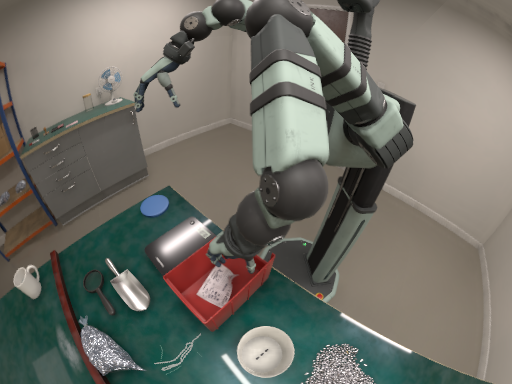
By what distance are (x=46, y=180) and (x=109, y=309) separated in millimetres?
1676

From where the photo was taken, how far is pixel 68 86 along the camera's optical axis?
1.217 meters

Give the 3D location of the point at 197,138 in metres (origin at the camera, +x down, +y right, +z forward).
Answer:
(-0.825, -0.902, 2.925)

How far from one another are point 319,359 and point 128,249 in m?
0.668

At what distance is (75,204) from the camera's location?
1.420m

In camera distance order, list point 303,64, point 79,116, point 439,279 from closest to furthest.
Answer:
point 303,64 → point 439,279 → point 79,116

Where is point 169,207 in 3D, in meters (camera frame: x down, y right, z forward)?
(0.061, -0.342, 0.740)

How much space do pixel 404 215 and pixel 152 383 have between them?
254.1cm

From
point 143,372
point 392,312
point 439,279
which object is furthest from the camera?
point 439,279

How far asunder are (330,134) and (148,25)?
100.48 inches

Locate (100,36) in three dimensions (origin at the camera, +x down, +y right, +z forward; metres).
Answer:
(-1.651, -1.651, 1.193)

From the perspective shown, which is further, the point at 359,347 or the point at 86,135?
the point at 86,135

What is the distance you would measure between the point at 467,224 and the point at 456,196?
18.17 inches

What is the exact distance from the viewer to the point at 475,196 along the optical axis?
4.321 feet

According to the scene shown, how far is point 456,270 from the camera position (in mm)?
1235

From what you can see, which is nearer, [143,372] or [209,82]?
[143,372]

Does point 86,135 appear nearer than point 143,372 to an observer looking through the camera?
No

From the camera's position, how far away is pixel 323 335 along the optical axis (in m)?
0.412

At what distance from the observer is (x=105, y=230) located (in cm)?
61.1

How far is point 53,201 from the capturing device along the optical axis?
3.927 ft

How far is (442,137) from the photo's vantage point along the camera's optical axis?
56.26 inches

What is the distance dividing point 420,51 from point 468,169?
136.9cm

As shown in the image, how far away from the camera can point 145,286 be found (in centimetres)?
48.2
